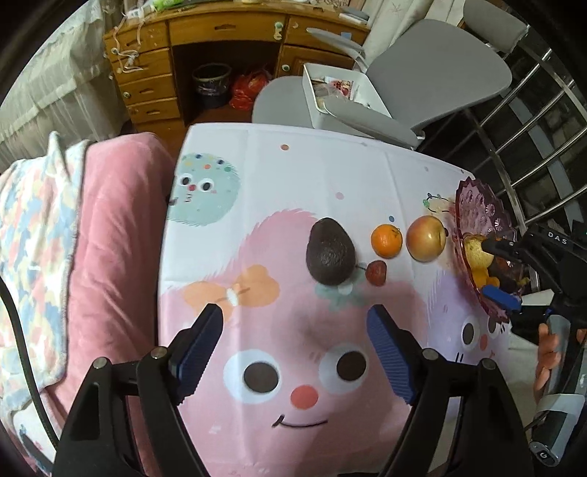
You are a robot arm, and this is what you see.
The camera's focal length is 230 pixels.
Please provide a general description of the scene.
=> The scene shows a table with a colourful printed surface, on which several rounded, fruit-like items are arranged near a bowl holding more items. A bed with pink fabric lies to the left, while a wooden desk and a grey chair stand beyond the table. Black gripper fingers extend into view from the bottom, and another mechanical arm is visible at the right.
Which is nearest the camera out of the white box at 367,92 and pixel 192,95?
=> The white box at 367,92
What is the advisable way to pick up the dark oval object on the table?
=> It should be gripped gently around its middle and lifted straight up, as it has a rounded shape that may roll.
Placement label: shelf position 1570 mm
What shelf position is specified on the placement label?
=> The specified shelf position is 1570 mm.
Pixel 193,237 is how far from the camera?
=> About 26.4 cm
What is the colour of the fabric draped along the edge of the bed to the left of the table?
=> The fabric is pink.
